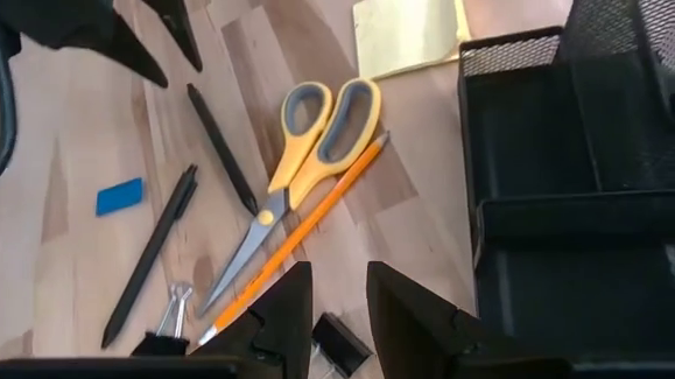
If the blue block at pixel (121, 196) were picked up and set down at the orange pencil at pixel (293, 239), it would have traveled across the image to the right.
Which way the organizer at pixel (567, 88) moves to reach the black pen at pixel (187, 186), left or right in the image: left.
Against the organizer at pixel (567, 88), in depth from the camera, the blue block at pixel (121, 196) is farther.
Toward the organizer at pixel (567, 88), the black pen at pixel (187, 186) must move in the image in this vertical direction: up.
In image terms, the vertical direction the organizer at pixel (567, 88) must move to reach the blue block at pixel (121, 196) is down.
